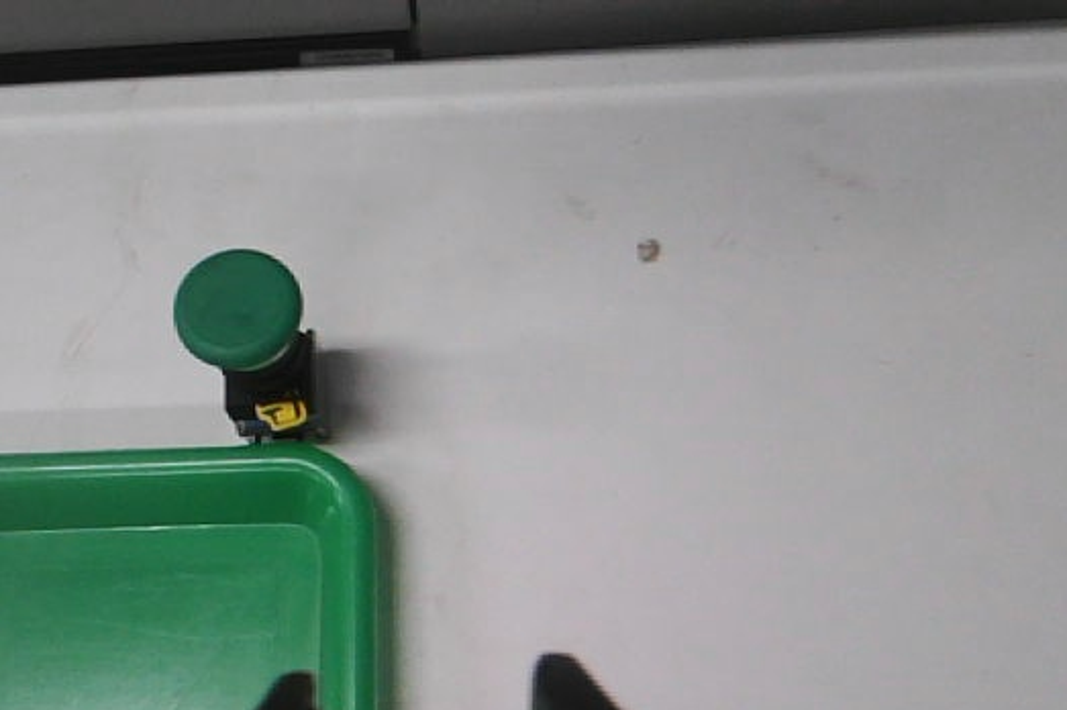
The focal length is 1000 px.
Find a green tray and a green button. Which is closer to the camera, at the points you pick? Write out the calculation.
Green tray: at (21, 643), depth ~ 34.3 cm
Green button: at (239, 305), depth ~ 29.6 cm
Depths: 29.6 < 34.3
Answer: green button
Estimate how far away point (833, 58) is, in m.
0.401
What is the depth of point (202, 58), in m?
0.421
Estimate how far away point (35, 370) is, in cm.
37.7
